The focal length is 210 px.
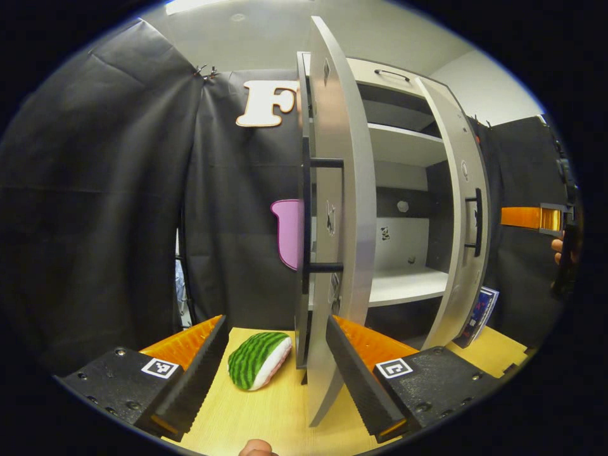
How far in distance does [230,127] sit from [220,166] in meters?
0.192

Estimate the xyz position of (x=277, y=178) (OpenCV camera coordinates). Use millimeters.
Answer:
(-91, -200, 699)

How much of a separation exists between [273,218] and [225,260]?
259 millimetres

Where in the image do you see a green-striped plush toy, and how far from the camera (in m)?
(259, 360), 0.413 m

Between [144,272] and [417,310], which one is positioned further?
[417,310]

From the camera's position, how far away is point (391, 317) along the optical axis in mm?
586

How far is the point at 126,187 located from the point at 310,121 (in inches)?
18.55

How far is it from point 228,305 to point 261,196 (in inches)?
20.82

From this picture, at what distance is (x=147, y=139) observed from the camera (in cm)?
38.7

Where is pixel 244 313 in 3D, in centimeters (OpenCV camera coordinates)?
(-23.9, 40.7, 75.2)

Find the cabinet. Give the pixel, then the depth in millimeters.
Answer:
(406,209), 675 millimeters

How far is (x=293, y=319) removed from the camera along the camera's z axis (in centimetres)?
75.1

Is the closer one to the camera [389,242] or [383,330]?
[383,330]

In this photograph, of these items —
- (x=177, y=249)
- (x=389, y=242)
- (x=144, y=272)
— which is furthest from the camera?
(x=389, y=242)

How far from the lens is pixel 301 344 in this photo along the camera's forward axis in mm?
388

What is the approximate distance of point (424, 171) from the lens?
66.9 cm

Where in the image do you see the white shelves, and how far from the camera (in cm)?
[406,285], 47.5 cm

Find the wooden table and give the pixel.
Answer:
(266, 411)

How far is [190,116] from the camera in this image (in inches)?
22.07

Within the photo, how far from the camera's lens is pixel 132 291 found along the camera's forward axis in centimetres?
36.2

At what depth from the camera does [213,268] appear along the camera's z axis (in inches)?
26.56
